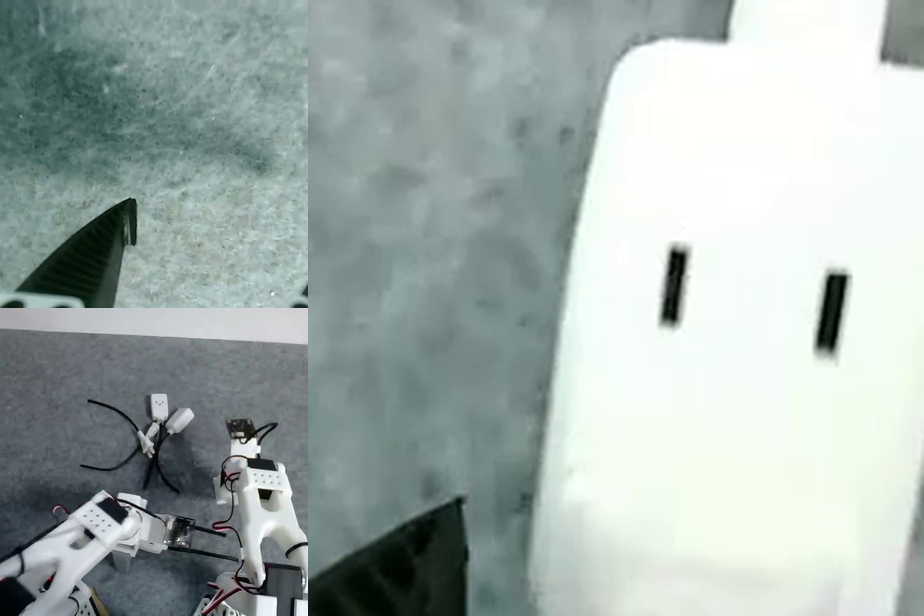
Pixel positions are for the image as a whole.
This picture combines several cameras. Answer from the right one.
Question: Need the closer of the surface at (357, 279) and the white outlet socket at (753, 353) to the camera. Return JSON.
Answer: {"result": "white outlet socket at (753, 353)"}

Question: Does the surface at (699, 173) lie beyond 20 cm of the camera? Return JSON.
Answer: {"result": false}

